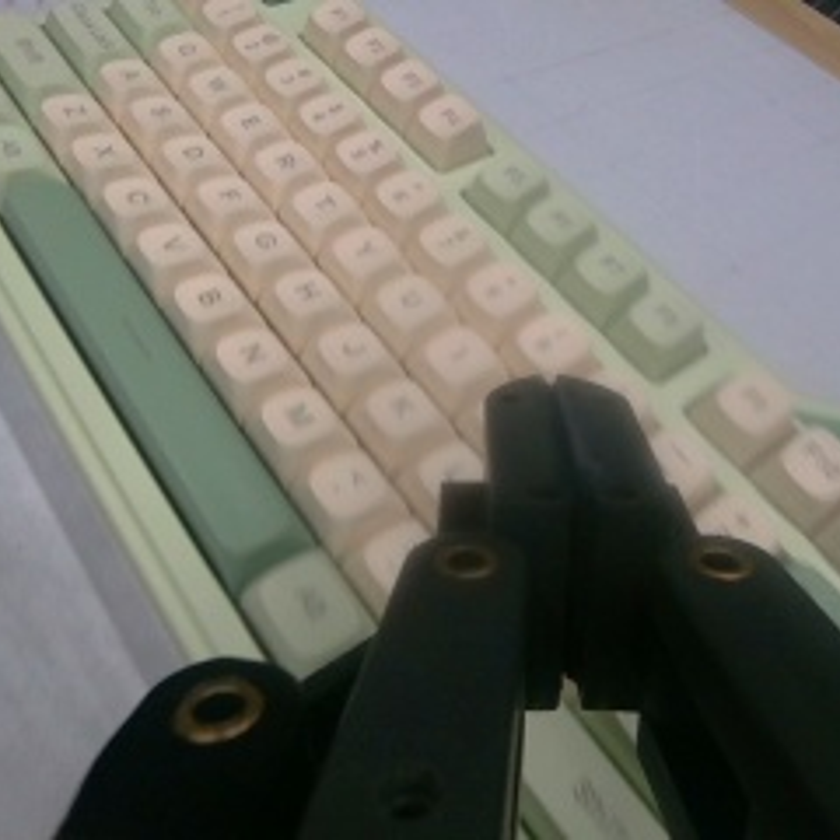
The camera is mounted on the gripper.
What is the distance between the camera and the green space bar at <250, 533>?
5.4in

How much is the width of the green space bar at <250, 533>?
0.7in

I want to know how far the Ctrl key at <302, 607> is from the camera.
5.2in

How far apart are the keyboard at <274, 253> and the green space bar at <250, 533> in real space, point to point?
2.8in

What's the z-distance of the keyboard at <274, 253> from the camera?
7.0in

